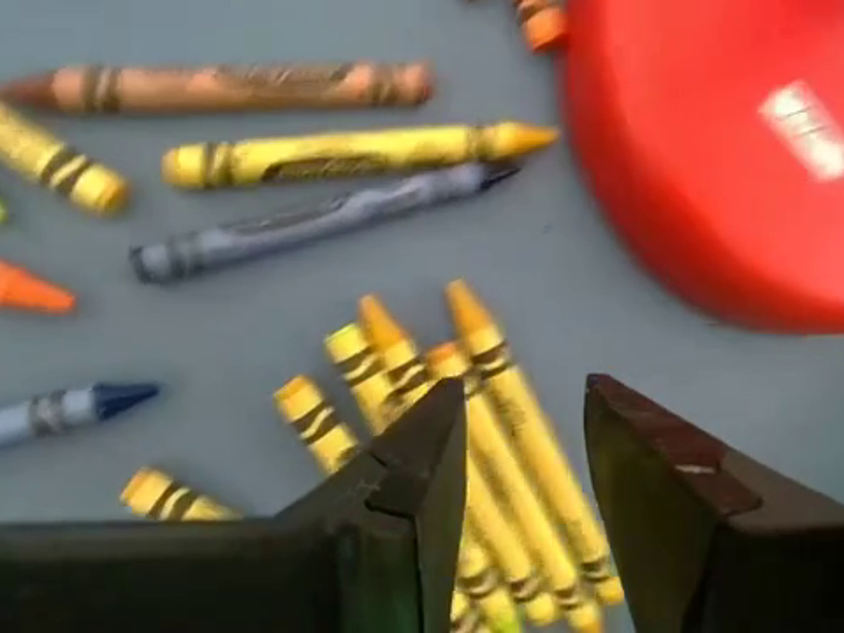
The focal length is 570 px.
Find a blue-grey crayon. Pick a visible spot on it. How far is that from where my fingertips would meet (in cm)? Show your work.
Where the fingertips would meet: at (527, 414), depth: about 10.9 cm
Blue-grey crayon: at (197, 252), depth: about 12.4 cm
Forward = object depth - fingertip depth = 12.4 - 10.9 = 1.5 cm
Right of the fingertips: about -7.0 cm
Down from the fingertips: about -3.3 cm
Distance = sqrt(forward^2 + right^2 + down^2) = sqrt(1.5^2 + (-7.0)^2 + (-3.3)^2) = 7.9 cm
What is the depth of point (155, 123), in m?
0.128
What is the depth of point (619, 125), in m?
0.135
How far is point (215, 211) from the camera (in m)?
0.130
